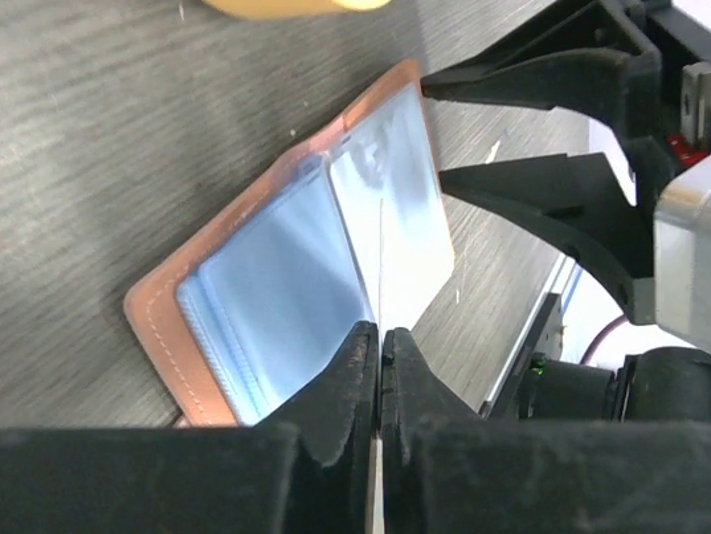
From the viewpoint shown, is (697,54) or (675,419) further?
(675,419)

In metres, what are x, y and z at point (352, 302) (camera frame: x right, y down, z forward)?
(-0.001, 0.013, 0.208)

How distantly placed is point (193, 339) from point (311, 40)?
103 mm

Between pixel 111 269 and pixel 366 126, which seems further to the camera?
pixel 366 126

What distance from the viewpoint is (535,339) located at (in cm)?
44.6

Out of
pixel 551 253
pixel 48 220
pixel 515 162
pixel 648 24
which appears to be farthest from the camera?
pixel 551 253

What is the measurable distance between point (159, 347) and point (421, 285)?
14.1 cm

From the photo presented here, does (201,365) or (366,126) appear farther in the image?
(366,126)

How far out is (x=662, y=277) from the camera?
126 mm

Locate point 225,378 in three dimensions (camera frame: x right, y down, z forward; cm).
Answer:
(-3.6, 3.1, 16.0)

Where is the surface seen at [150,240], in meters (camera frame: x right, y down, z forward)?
(-0.050, -0.007, 0.143)

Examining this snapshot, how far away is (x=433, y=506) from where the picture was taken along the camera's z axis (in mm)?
32

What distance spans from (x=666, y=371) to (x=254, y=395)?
31.1 cm

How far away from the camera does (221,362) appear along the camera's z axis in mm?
158

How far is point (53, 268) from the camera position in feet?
0.405

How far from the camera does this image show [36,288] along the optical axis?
12.1 centimetres

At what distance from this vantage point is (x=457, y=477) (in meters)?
0.032

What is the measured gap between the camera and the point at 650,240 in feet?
0.635

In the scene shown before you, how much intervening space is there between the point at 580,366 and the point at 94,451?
17.12 inches

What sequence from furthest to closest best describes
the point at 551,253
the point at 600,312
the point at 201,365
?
1. the point at 600,312
2. the point at 551,253
3. the point at 201,365

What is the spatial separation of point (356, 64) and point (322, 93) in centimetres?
2.5

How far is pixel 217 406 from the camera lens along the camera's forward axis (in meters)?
0.161

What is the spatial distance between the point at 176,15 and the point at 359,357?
0.095m
